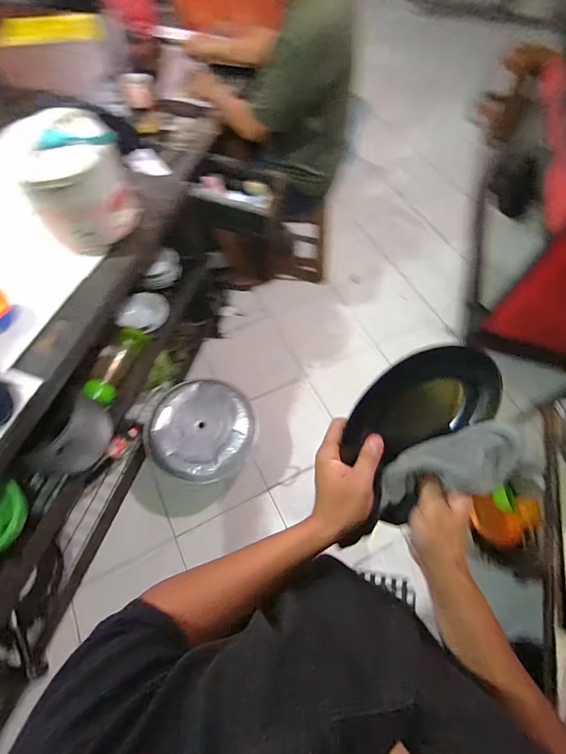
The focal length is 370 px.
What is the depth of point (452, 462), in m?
0.38
